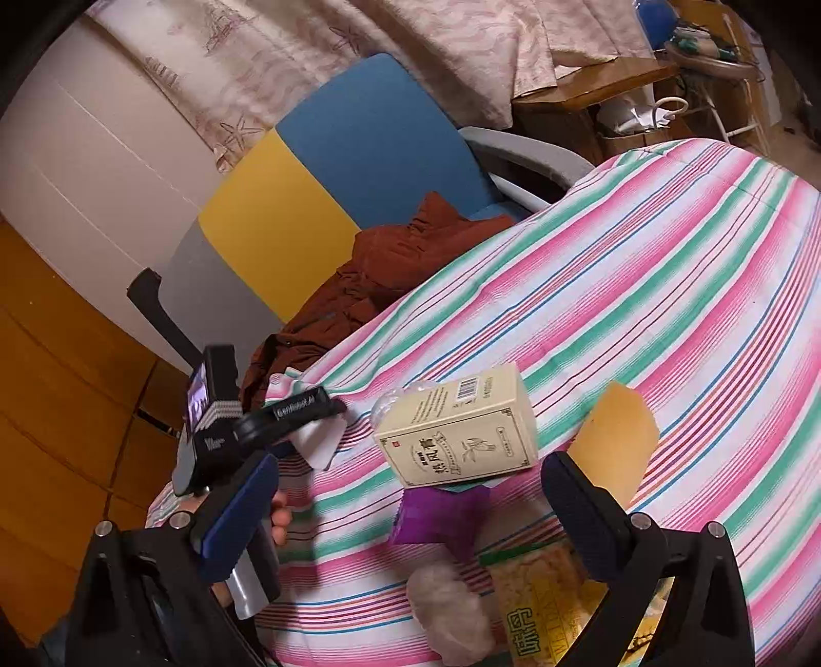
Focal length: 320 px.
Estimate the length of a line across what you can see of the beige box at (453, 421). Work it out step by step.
Physical size: about 6.8 cm
Endpoints: (442, 383), (471, 479)
Size in the image = sqrt((471 - 442)^2 + (479 - 383)^2) = 100 px
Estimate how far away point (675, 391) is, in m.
0.155
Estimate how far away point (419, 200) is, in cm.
74.7
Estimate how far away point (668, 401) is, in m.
0.155
